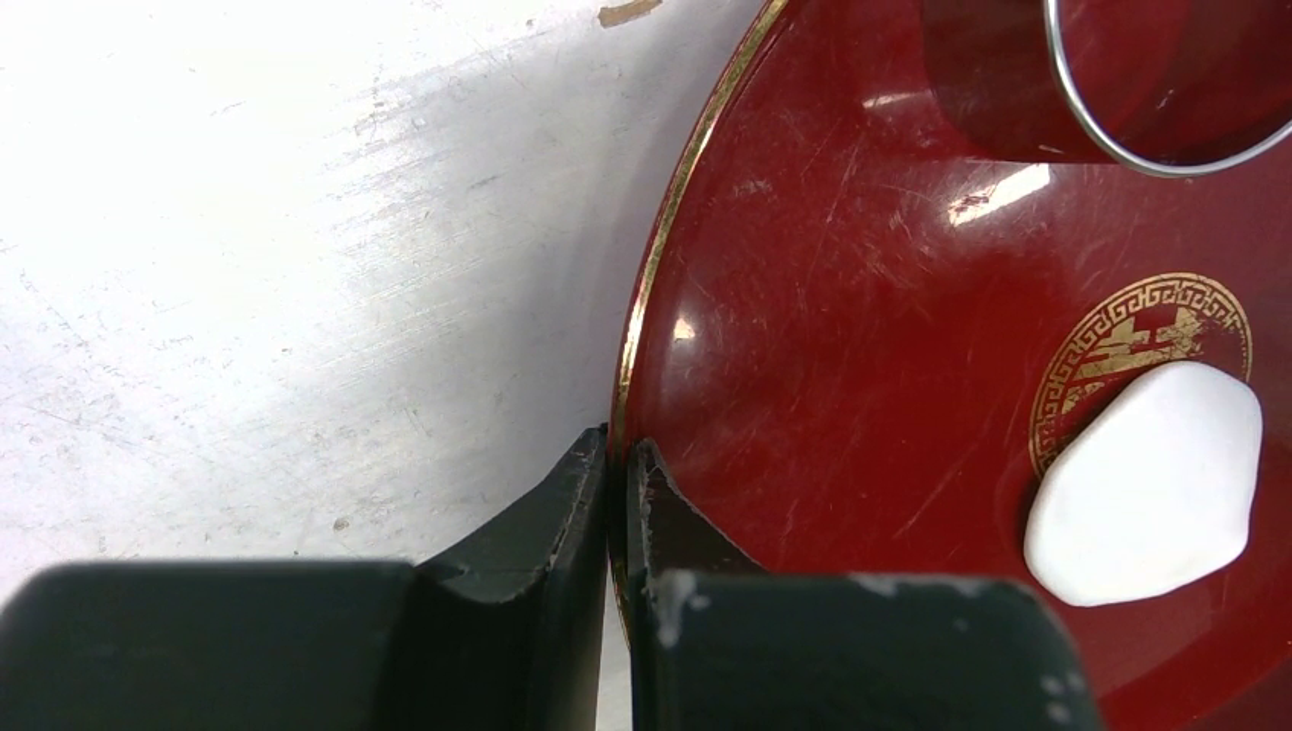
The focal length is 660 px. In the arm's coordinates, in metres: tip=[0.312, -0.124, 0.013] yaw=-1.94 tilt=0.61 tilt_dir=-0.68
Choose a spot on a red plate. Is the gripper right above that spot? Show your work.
Red plate: pixel (908, 300)
Where the gripper would land: (617, 442)
Gap right in the image ≈ 0.068 m
Gap up in the image ≈ 0.032 m
Image right, in the arm's axes = (cos(yaw), sin(yaw)) = (cos(-1.94), sin(-1.94)) = (-0.361, -0.933)
Image up, in the arm's axes = (-sin(yaw), cos(yaw)) = (0.933, -0.361)
Move = gap right * image right + gap up * image up = 0.068 * (-0.361, -0.933) + 0.032 * (0.933, -0.361) = (0.005, -0.075) m
New position = tip + move = (0.312, -0.124) + (0.005, -0.075) = (0.317, -0.199) m
Length of the move = sqrt(0.005^2 + (-0.075)^2) = 0.075 m
Lined up (within 0.02 m)? 0.075 >= 0.02, so no
